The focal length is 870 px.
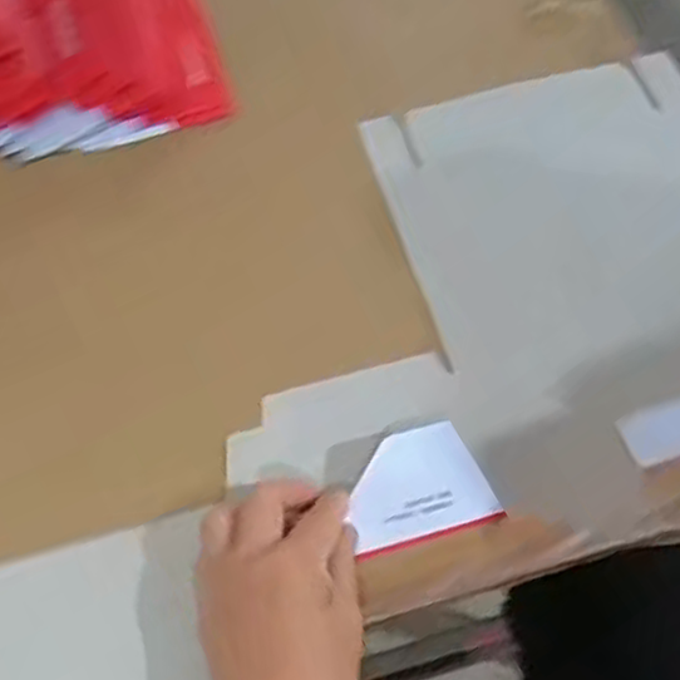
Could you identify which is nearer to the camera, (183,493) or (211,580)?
(211,580)

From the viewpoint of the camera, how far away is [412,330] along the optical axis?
0.53 meters

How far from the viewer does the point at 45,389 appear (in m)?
0.55

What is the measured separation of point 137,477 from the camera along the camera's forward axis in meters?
0.53

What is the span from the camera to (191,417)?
546 millimetres

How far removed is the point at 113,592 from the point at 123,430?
9.7 cm

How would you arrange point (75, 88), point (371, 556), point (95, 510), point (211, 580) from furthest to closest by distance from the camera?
point (75, 88) → point (95, 510) → point (371, 556) → point (211, 580)

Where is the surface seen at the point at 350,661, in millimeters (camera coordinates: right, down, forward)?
(5, 143, 383)

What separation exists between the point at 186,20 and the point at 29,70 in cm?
12.4

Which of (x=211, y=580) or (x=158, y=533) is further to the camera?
(x=158, y=533)

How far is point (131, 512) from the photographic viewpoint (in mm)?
525

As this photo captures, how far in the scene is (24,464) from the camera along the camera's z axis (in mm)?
521

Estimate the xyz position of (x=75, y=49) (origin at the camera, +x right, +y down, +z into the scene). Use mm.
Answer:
(-175, -193, 588)

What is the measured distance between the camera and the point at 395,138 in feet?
1.92

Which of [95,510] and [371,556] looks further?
[95,510]

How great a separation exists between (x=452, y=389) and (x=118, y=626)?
23.5cm

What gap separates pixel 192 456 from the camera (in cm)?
53.6

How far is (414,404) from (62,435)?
0.22 metres

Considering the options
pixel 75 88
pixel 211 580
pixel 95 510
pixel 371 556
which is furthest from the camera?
pixel 75 88

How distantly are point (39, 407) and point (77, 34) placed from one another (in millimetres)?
253

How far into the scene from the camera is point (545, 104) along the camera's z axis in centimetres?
57.1

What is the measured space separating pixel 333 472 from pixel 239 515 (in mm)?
70

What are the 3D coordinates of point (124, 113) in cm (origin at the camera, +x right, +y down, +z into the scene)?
(-14.5, -15.2, 59.4)
